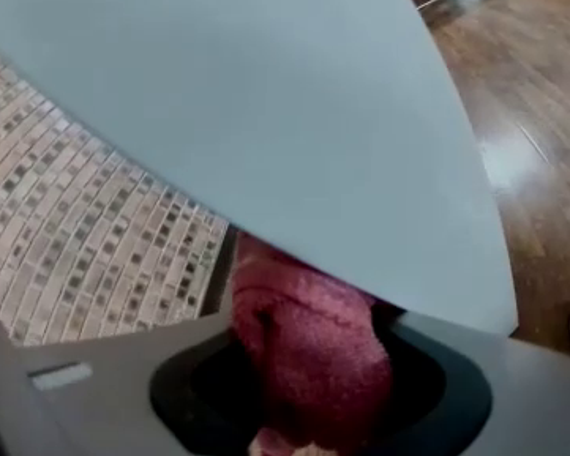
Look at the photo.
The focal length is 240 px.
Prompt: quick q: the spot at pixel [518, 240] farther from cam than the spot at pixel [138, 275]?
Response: No

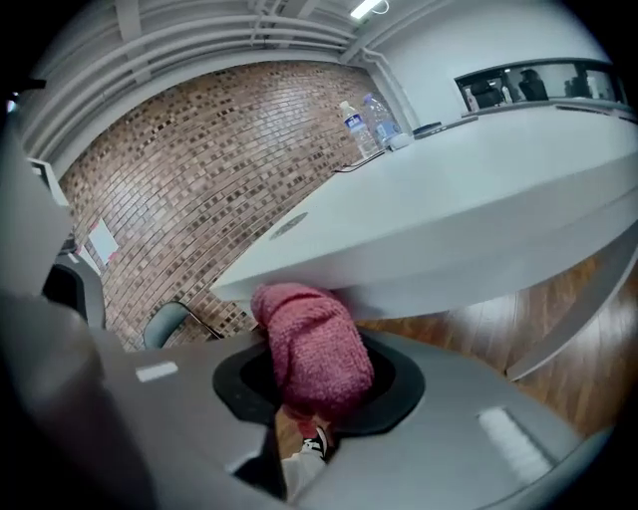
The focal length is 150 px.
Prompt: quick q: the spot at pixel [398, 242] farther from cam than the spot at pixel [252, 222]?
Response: No

